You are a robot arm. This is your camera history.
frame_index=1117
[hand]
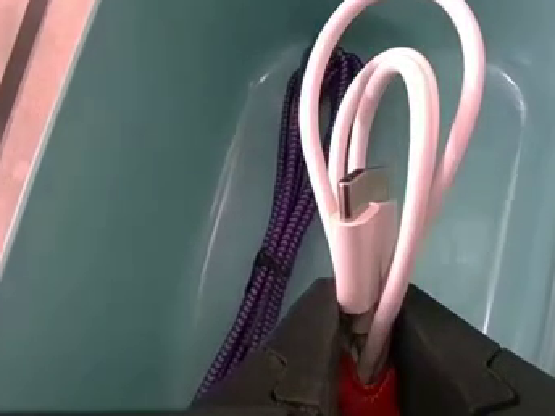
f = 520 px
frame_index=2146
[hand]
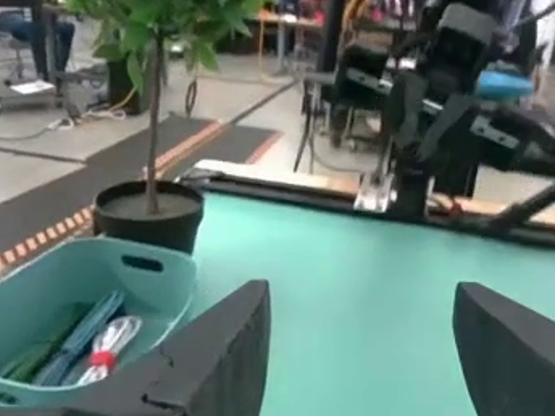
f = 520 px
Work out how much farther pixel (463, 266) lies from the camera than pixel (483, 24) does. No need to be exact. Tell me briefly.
The gap is 33 centimeters.

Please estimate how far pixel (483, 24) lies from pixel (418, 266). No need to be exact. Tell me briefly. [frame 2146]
They're about 40 centimeters apart.

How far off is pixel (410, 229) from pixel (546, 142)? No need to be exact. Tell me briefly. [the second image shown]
It's about 61 centimeters.

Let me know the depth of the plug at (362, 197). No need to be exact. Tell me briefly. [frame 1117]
It's about 9 centimeters away.

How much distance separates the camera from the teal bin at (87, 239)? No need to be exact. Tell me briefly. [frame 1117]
Depth: 17 centimeters.

